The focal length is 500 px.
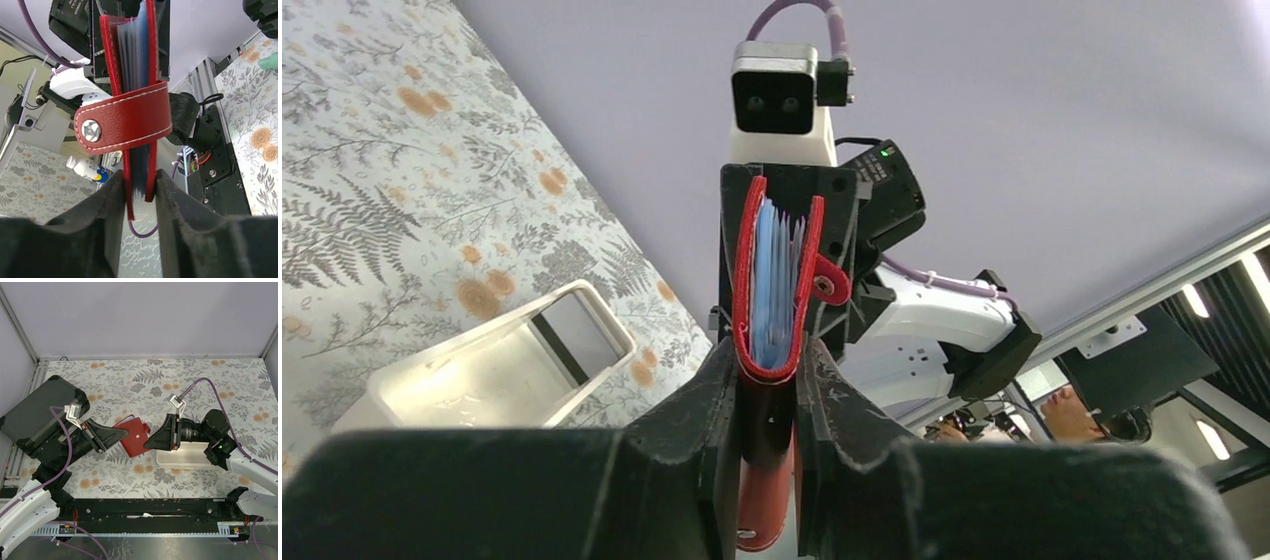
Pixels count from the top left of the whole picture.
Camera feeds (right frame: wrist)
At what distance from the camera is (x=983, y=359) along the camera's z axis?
1.722 feet

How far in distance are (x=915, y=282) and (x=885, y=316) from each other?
59 mm

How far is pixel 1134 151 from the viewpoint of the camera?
74.1cm

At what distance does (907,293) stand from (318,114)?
0.545m

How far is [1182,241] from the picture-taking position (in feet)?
2.524

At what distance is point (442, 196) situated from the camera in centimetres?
51.4

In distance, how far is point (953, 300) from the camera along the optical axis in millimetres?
470

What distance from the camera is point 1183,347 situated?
0.872m

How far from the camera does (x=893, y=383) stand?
1.787 feet

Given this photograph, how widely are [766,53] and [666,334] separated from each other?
56.3cm

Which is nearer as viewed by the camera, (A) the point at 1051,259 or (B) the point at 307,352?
(B) the point at 307,352

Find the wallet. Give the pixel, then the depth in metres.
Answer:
(760, 291), 0.125 metres

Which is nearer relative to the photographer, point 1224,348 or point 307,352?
point 307,352

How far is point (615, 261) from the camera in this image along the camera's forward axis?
749mm

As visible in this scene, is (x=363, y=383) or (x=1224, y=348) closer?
(x=363, y=383)

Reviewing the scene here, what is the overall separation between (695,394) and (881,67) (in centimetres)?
75.8

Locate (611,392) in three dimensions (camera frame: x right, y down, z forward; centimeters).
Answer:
(-19.0, 12.2, 56.8)

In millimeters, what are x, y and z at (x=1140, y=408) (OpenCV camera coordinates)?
(639, 216, 876)
